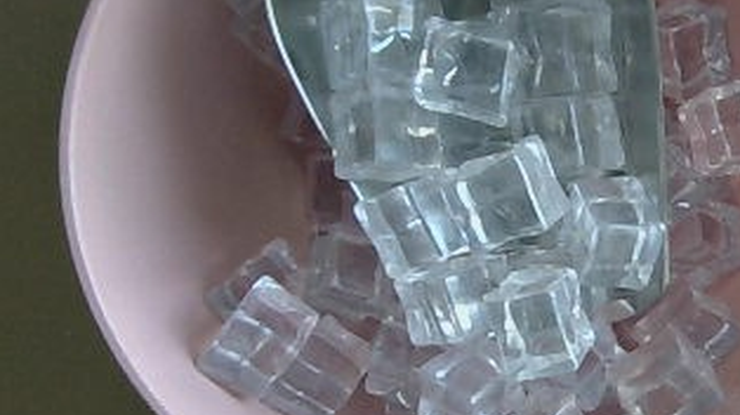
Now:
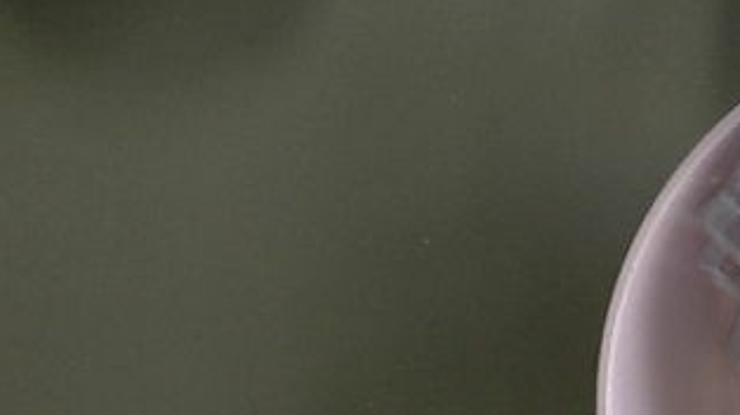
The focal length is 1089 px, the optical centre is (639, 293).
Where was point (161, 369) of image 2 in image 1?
out of view
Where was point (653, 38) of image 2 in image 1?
out of view
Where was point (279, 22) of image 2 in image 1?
out of view
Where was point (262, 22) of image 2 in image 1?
out of view
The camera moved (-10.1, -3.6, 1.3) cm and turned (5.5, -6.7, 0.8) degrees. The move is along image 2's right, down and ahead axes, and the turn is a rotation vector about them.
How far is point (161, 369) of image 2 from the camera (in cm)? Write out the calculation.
In image 1: out of view, so can't triangulate
Depth ≈ 38.1 cm
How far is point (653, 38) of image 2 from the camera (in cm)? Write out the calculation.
In image 1: out of view, so can't triangulate
Depth ≈ 38.0 cm
